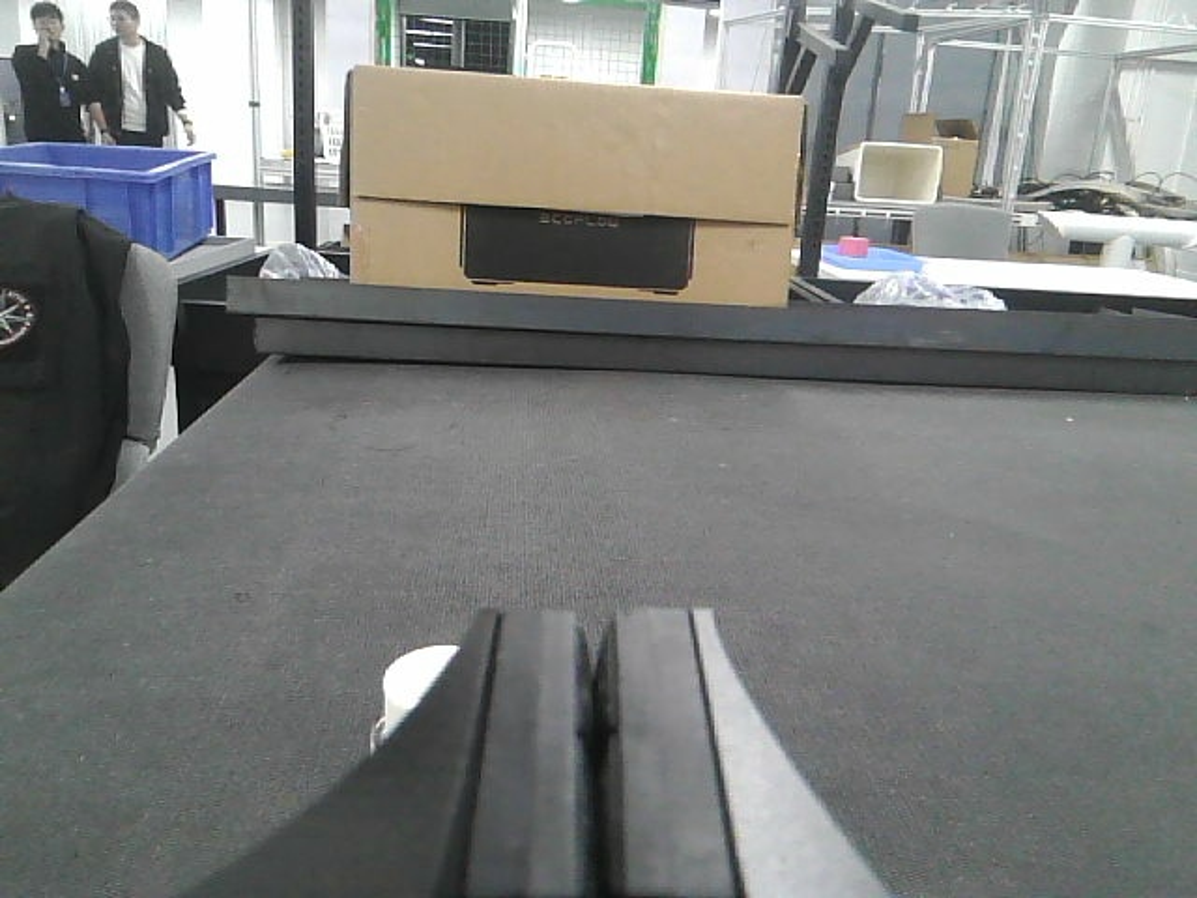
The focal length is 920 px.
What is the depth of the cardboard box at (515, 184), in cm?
99.3
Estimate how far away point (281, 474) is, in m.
0.65
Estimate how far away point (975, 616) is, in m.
0.50
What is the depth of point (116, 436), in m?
1.00
